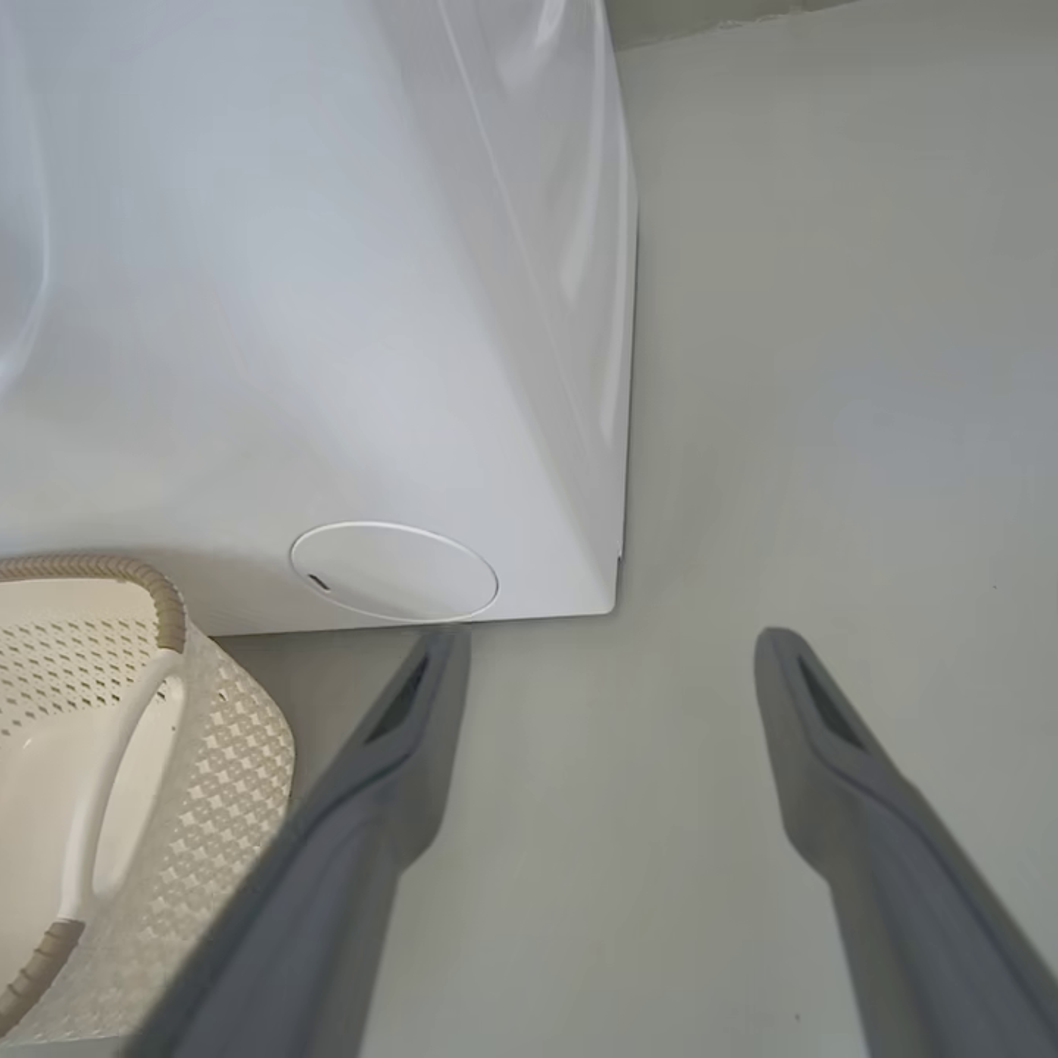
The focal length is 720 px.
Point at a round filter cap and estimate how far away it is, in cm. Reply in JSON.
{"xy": [393, 570], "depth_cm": 36.6}
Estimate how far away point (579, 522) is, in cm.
33.0
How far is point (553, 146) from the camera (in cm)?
31.2
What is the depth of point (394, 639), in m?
0.45
